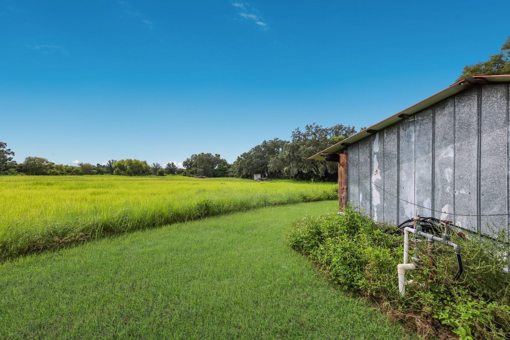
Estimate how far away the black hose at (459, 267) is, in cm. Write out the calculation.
Opposite edges: (458, 251), (458, 279)
True size ≈ 27.0 cm
Apparent size = 279 − 251 = 28 px
Focal length ≈ 200 px
Depth = focal length × true size / apparent size = 200 × 27.0 / 28 = 192.9 cm
